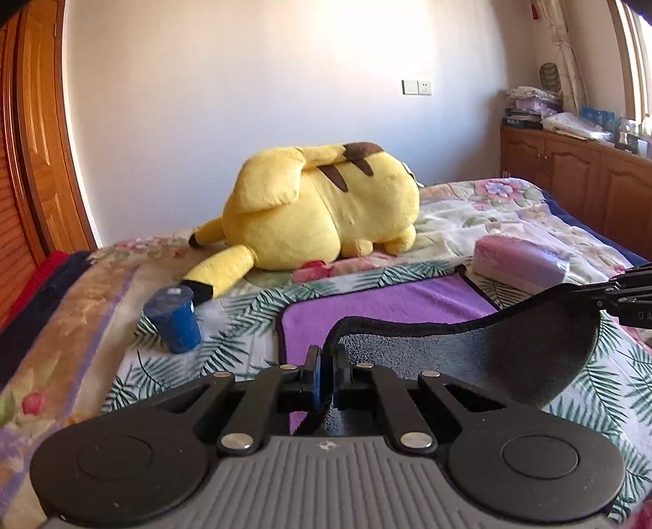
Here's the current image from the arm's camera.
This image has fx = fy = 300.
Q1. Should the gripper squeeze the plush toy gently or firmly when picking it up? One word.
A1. Gently

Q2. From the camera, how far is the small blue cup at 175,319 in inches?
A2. roughly 12.7 in

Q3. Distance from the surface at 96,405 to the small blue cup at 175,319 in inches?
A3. roughly 6.5 in

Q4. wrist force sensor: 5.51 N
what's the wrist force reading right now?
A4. 5.51 N

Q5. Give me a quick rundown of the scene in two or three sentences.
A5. The gripper is over a bed with leaf- and flower-patterned covers, holding a dark grey cloth with a black edge. A big yellow plush toy, a blue container, a purple cloth and a pink packet are lying on the bed. There's a wooden cabinet with stuff on top at the right and a wooden door at the left.

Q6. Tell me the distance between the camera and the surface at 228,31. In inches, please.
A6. roughly 41.2 in

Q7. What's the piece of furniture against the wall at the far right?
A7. a wooden cabinet

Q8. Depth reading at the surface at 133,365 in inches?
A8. roughly 12.5 in

